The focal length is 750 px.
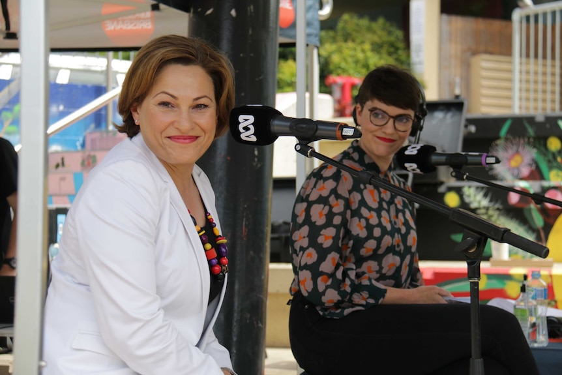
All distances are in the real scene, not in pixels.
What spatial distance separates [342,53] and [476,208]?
5.64 metres

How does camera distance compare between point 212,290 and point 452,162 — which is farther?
point 452,162

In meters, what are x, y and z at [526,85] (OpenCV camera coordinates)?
(3.19, -1.32, 9.78)

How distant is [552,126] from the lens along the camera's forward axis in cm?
600

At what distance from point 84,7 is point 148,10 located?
347mm

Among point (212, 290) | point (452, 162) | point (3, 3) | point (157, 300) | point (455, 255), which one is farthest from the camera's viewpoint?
point (455, 255)

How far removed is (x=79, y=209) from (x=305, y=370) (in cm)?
115

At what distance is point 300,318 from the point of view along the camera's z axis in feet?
8.11

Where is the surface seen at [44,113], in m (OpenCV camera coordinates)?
(-0.47, -0.15, 1.48)

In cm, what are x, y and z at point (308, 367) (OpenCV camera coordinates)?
(9, 58, 242)

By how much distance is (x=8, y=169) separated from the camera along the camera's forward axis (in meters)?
3.76

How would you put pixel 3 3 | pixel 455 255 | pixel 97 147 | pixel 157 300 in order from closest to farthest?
pixel 157 300
pixel 3 3
pixel 455 255
pixel 97 147

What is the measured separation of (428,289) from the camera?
7.98ft

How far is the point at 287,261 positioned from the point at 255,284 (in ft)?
8.34

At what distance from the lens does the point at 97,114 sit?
279 inches

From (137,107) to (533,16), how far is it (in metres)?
7.47

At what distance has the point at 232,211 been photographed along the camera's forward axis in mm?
3121

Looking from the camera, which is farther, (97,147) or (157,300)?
(97,147)

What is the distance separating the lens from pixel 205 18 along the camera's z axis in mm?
3121

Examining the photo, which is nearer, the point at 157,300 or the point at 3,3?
the point at 157,300

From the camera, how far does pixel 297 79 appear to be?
3.02 metres

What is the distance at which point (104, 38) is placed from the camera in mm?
4449

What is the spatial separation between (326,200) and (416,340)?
0.52m
